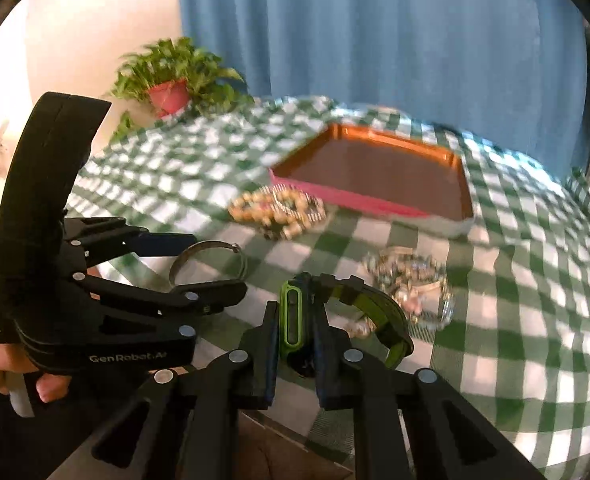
Is the surface at (x=230, y=157) less than 20 centimeters away from where the picture was taken? -> no
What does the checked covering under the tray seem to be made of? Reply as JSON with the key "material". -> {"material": "fabric"}
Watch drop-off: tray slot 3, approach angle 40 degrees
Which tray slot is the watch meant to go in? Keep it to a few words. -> Tray slot 3
What's the as-the-crow-flies distance from the surface at (x=230, y=157) to the surface at (x=453, y=101)? Tell me briefly. -> About 49.5 centimeters, straight-line.
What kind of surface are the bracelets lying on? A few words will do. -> A green and white checked tablecloth
Measure how far the green-black watch at (x=292, y=321) and the leafy potted plant at (x=173, y=82) are from each other. Tell me briefly. -> Around 73.7 centimeters, point to point.
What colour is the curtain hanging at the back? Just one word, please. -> Blue
Now determine: the green-black watch at (x=292, y=321) or the leafy potted plant at (x=173, y=82), which is farther from the camera? Tell me briefly. -> My answer is the leafy potted plant.
